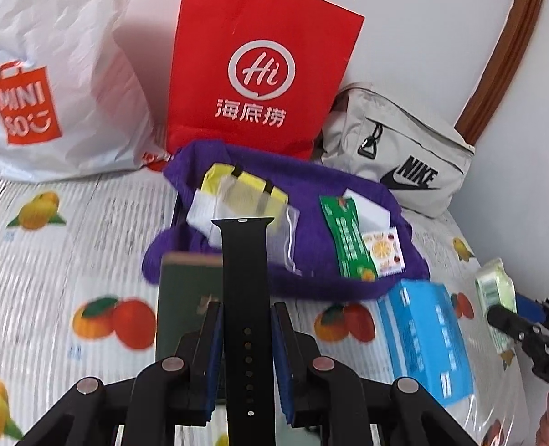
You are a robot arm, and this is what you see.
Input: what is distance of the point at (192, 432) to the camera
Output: roughly 17.6 cm
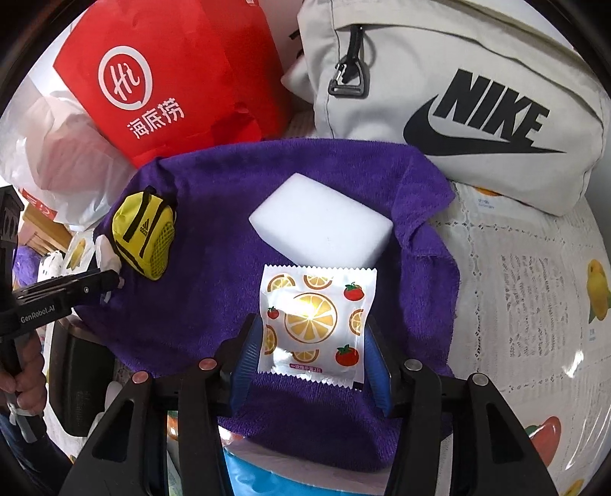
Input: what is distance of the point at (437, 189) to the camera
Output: roughly 13.3 cm
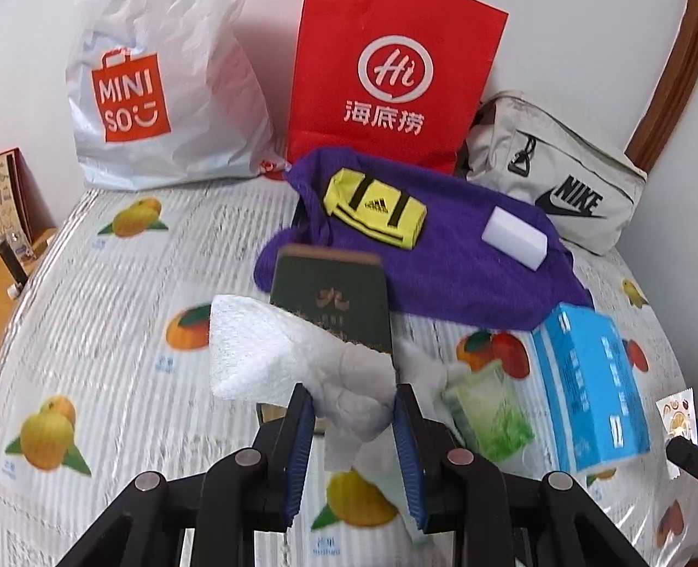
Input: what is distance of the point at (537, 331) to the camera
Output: roughly 30.3 cm
